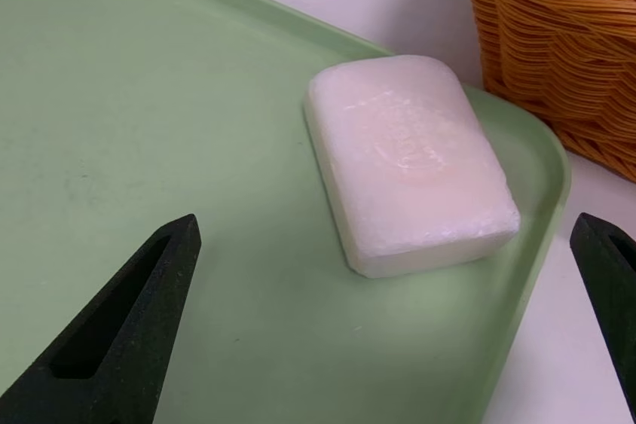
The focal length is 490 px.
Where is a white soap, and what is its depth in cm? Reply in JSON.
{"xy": [423, 205], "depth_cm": 16.3}
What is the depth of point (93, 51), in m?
0.22
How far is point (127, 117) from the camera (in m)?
0.21
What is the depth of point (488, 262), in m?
0.19
